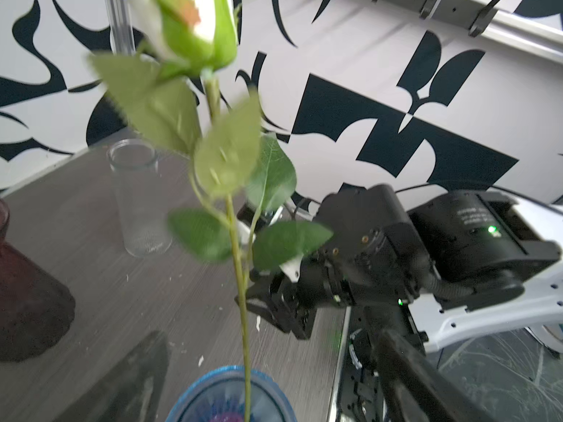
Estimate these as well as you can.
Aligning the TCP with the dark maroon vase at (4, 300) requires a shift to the left.
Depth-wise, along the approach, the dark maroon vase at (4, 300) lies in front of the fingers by 14 cm.
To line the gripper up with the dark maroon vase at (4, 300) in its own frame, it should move 30 cm to the left and 12 cm down.
